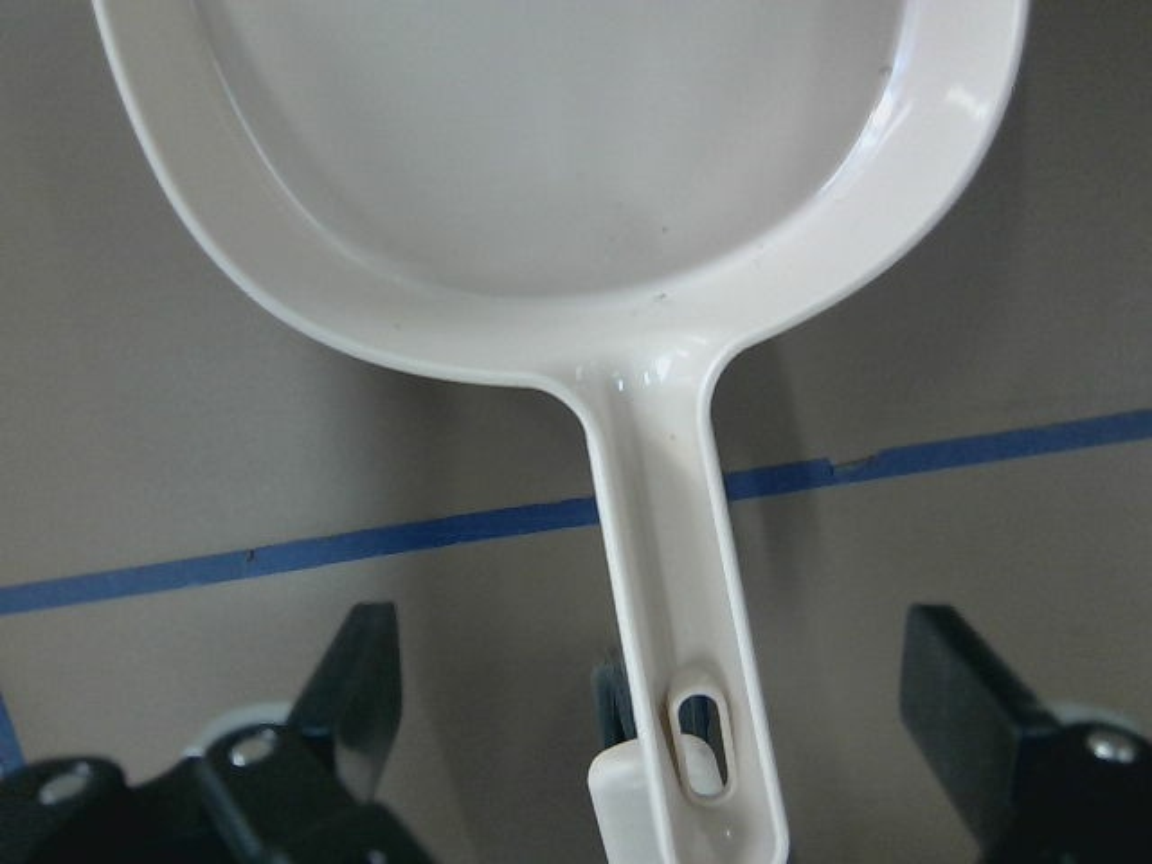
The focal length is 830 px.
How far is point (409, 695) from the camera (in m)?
0.278
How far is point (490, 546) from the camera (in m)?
0.272
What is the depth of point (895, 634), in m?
0.282
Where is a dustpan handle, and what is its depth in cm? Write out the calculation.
Pixel: (645, 418)
Edges: (617, 623), (744, 605)
Size in the image = sqrt((744 - 617)^2 + (623 - 605)^2) = 128 px
Real size ≈ 3.2 cm
Depth = focal length * real size / size in the image = 830 * 3.2 / 128 = 20.8 cm
